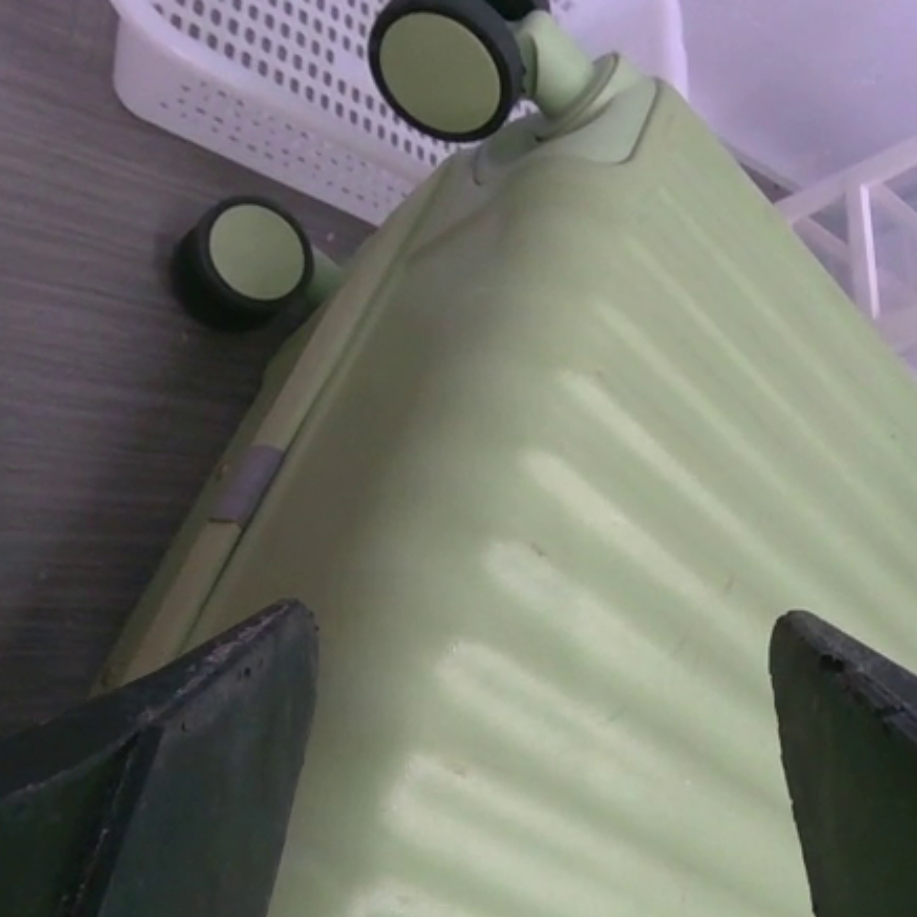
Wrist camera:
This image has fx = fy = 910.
Based on the image, should the gripper go left or right to retreat from the black wheel at [244, 257]? right
If the luggage at [596, 450] marks the destination, how far should the black wheel at [244, 257] travel left/right, up/down and forward/back as the camera sees it? right: 15.6 centimetres, down: 10.0 centimetres, back: 15.5 centimetres
